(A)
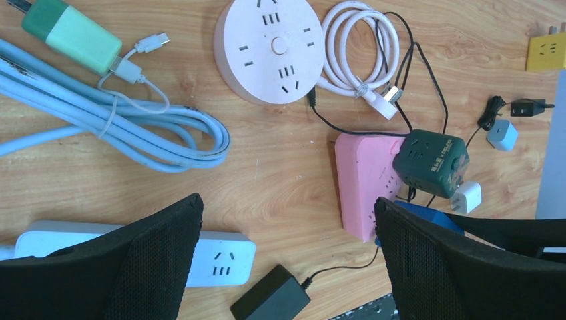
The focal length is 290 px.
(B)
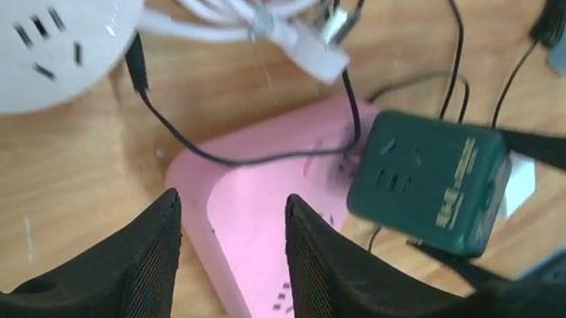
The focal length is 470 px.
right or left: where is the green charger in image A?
left
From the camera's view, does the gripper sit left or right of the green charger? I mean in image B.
left
